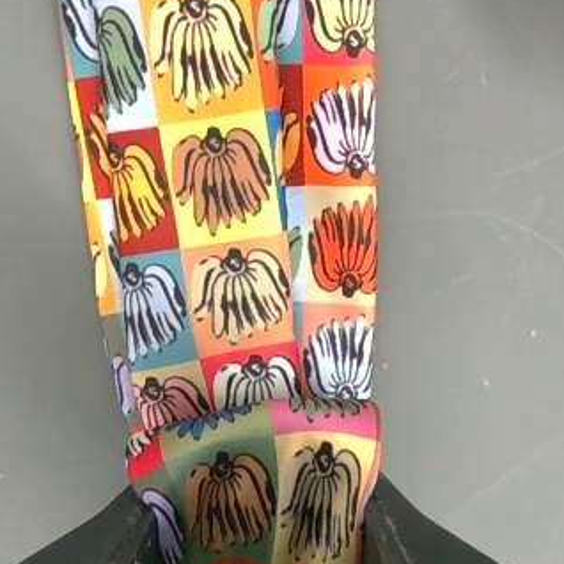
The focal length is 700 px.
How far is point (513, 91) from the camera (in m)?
0.134
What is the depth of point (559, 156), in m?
0.137
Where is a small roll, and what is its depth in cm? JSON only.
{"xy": [259, 554], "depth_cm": 11.5}
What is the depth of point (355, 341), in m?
0.138
